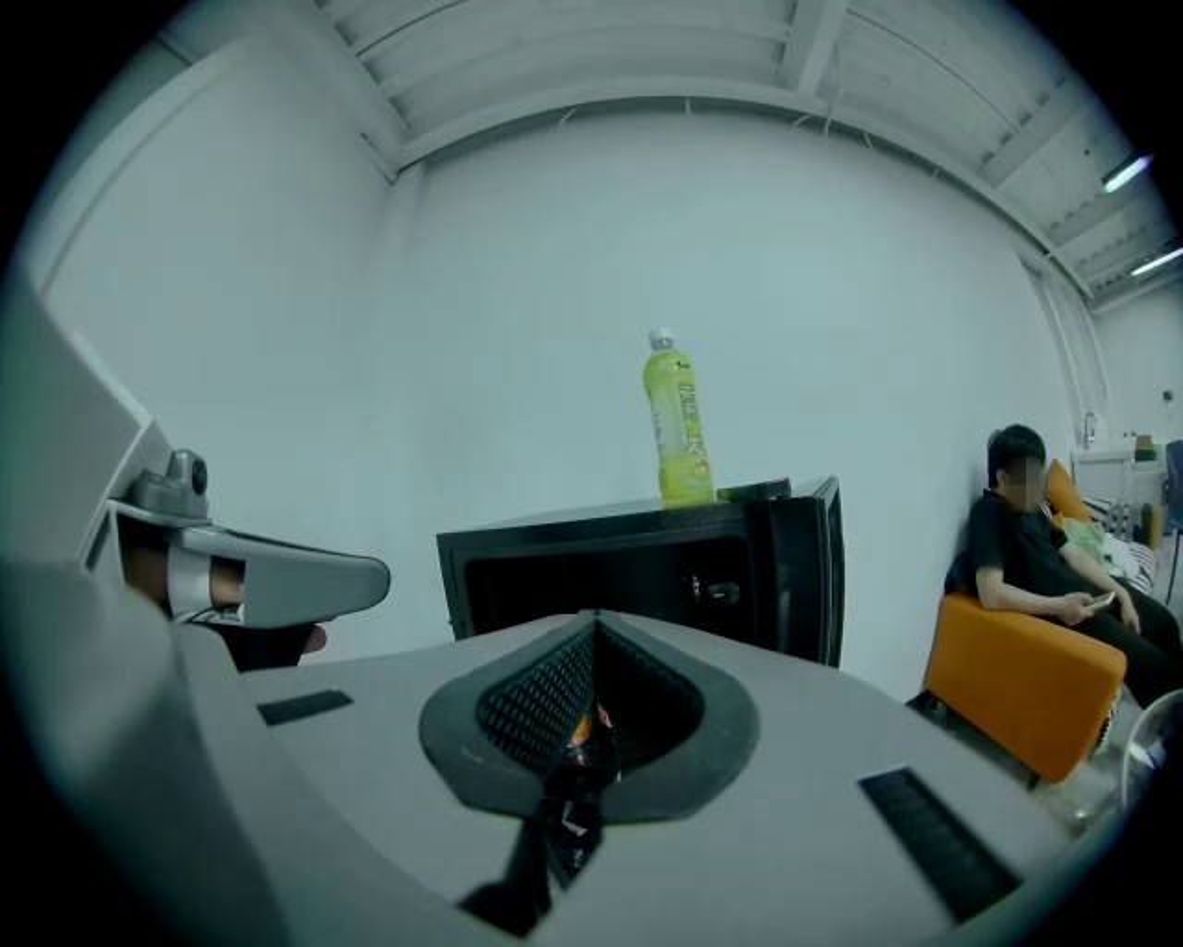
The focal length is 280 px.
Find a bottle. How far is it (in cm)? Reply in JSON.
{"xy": [677, 422], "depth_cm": 30.0}
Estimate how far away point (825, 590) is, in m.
0.173
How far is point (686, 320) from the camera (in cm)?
65.6
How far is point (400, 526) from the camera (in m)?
0.730
